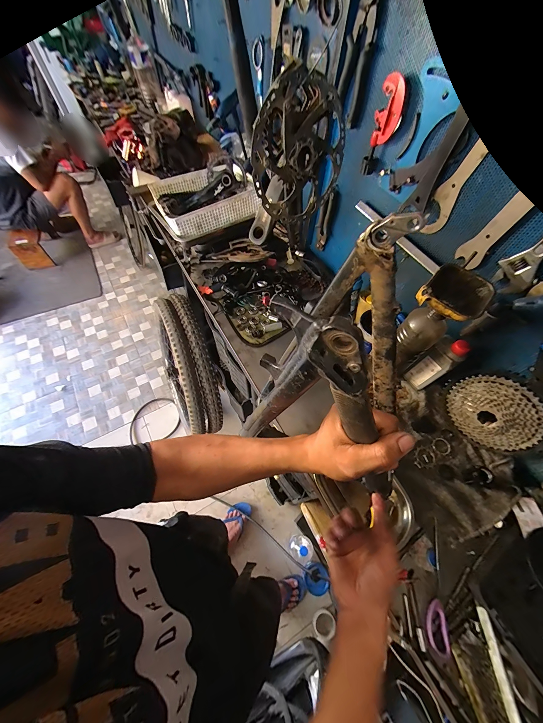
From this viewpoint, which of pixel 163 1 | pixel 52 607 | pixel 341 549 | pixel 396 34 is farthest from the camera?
pixel 163 1

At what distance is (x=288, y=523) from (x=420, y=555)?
82.6 centimetres

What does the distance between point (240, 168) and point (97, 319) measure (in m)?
1.44

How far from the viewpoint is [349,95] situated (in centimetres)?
54.2

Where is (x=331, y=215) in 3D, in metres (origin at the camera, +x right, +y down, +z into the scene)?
(0.174, -0.424, 0.745)

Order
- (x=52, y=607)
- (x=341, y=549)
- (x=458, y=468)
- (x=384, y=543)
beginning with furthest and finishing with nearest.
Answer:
(x=458, y=468) > (x=341, y=549) > (x=384, y=543) > (x=52, y=607)

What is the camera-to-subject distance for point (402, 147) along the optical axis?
495 millimetres

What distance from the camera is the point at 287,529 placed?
3.900 feet

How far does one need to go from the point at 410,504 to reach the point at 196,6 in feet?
5.32

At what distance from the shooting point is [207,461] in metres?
0.33

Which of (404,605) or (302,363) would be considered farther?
(404,605)

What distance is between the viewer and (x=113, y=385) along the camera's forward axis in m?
1.53

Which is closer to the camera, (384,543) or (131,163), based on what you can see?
(384,543)

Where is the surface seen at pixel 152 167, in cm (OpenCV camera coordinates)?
(-50.3, -82.3, 109.1)

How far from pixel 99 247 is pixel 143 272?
1.624 feet

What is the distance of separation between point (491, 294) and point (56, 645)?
631mm

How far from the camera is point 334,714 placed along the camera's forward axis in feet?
0.92

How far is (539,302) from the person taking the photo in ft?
1.16

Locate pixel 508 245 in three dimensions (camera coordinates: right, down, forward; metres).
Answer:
(0.405, -0.198, 0.439)

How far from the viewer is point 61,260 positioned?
2.04 meters

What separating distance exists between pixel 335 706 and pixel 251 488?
107.3cm

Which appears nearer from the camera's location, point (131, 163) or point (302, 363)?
point (302, 363)

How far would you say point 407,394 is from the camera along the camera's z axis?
0.67 m
